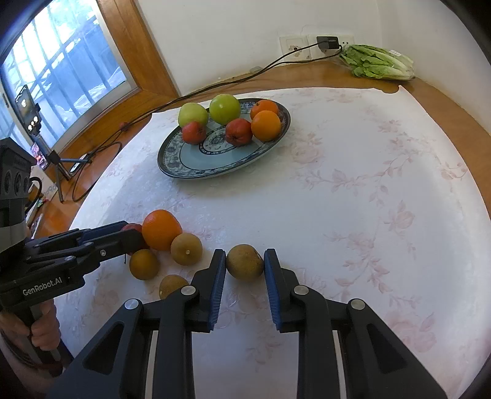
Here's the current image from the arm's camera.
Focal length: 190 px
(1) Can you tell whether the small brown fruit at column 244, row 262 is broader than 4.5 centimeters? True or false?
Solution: false
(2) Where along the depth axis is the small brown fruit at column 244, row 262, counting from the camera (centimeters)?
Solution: 11 centimeters
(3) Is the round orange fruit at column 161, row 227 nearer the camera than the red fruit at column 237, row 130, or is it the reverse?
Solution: the round orange fruit
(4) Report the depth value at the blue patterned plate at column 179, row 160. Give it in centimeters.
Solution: 23 centimeters
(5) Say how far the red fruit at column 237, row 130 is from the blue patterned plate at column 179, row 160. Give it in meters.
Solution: 0.09 meters
